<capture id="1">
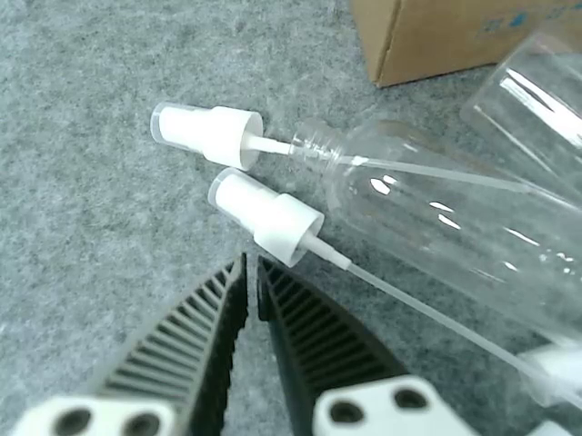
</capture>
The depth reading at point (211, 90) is 199 millimeters.
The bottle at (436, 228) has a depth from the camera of 156 millimeters.
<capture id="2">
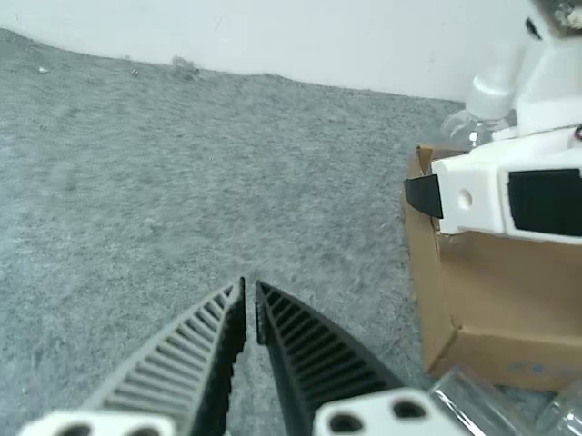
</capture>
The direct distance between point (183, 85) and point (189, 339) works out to 474 millimeters.
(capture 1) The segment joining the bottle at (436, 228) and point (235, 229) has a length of 84 millimeters.
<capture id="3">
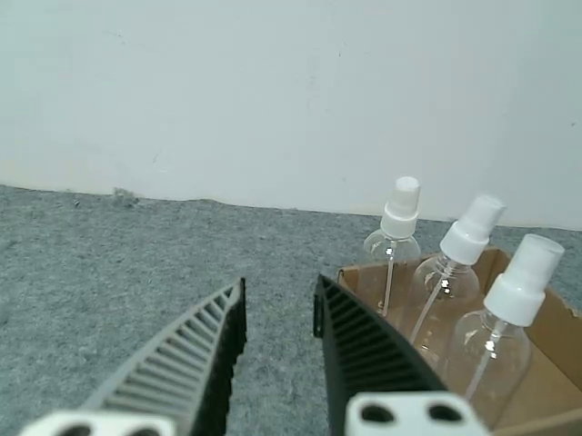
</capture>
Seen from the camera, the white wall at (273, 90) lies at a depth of 550 millimeters.
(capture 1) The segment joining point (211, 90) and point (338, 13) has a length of 73 millimeters.
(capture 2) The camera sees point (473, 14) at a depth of 477 millimeters.
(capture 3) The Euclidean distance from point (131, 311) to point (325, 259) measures 233 millimeters.
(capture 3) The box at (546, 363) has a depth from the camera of 405 millimeters.
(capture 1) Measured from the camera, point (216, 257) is 179 millimeters away.
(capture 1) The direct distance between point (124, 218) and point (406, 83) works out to 144 millimeters.
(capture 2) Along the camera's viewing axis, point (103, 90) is 503 millimeters out.
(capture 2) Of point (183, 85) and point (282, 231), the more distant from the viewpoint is point (183, 85).
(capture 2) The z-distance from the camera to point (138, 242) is 352 millimeters.
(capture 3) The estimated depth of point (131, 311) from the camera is 430 millimeters.
